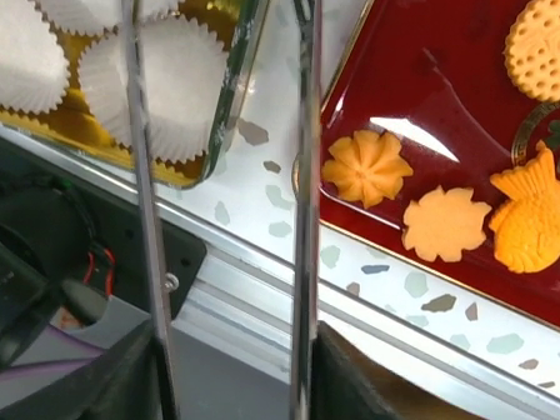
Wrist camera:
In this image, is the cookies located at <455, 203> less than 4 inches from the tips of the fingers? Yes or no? no
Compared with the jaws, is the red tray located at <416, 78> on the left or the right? right
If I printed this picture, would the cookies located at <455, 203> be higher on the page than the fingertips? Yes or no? yes
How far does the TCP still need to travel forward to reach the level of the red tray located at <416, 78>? ~0.140 meters
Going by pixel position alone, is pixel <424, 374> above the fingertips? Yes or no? no
